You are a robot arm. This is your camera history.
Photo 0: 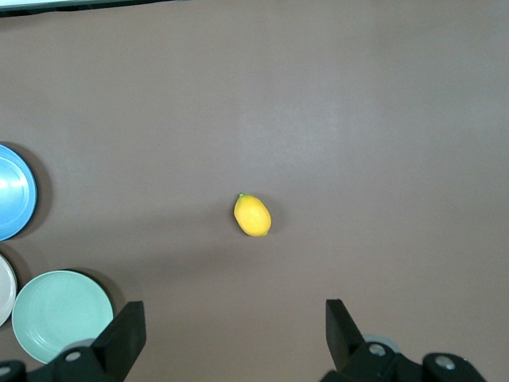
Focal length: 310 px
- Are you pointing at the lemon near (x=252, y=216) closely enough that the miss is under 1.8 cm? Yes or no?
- no
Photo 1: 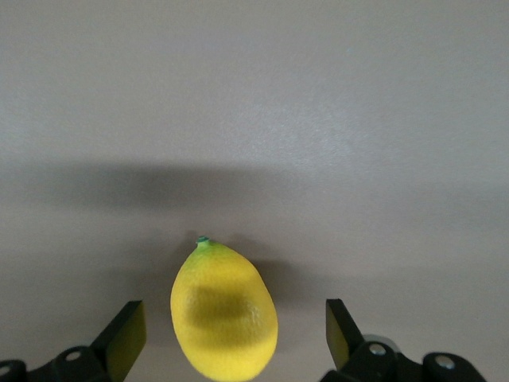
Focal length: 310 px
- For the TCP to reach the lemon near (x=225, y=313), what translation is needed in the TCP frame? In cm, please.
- Estimate: 0.6 cm to the left, 0.7 cm down and 0.4 cm forward.
